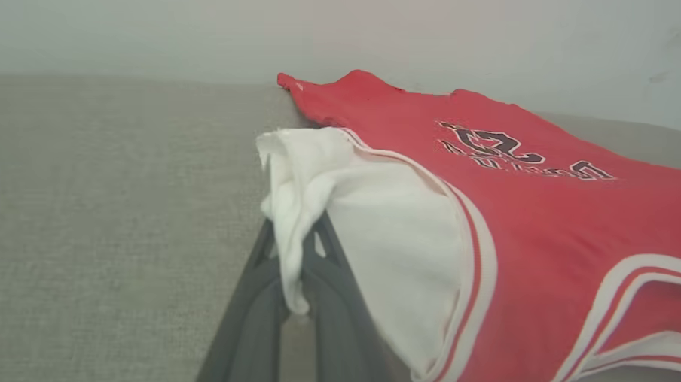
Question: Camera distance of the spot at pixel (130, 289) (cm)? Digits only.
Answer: 20.8

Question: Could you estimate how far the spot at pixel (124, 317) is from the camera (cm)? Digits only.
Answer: 19.7

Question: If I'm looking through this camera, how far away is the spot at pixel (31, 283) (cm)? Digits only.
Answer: 19.8

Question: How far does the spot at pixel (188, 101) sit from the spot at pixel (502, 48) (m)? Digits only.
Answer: 0.514

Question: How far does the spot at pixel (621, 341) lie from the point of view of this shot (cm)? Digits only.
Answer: 22.4

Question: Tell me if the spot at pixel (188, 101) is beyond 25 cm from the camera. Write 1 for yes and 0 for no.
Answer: 1

